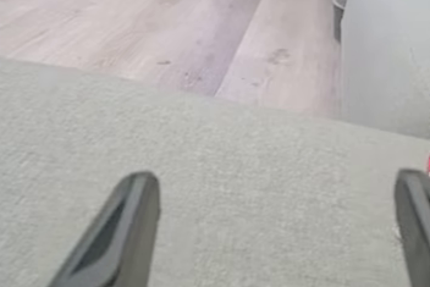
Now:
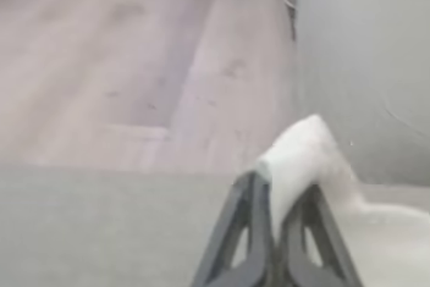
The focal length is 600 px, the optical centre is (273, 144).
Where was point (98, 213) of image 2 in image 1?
[201, 114]
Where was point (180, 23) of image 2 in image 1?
[230, 9]
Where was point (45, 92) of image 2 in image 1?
[103, 52]
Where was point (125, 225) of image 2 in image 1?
[224, 124]
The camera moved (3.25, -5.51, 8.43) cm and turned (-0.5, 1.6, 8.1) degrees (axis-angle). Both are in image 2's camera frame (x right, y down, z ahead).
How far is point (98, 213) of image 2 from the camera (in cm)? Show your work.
Match in image 1: (201, 114)
Lens distortion: small
Corrected for the turn = (201, 114) rotated by (0.5, -1.6, -8.1) degrees = (180, 120)
Disparity in y = 120 - 213 = -93 px
Pixels from centre = 120 - 144 = -24 px
Depth = (focal length · move down - pixels from centre · move ahead) / disparity = (600 · (-5.51) - (-24) · 8.43) / (-93) = (-3306 - (-202.32)) / (-93) = -3103.68 / (-93) = 33.4 cm
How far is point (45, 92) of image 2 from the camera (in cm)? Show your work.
Match in image 1: (103, 52)
Lens distortion: small
Corrected for the turn = (103, 52) rotated by (0.5, -1.6, -8.1) degrees = (73, 72)
Disparity in x = 73 - 45 = 28 px
Pixels from centre = 73 - 273 = -200 px
Depth = (focal length · move right - pixels from centre · move ahead) / disparity = (600 · 3.25 - (-200) · 8.43) / 28 = (1950 - (-1686)) / 28 = 3636 / 28 = 129.9 cm
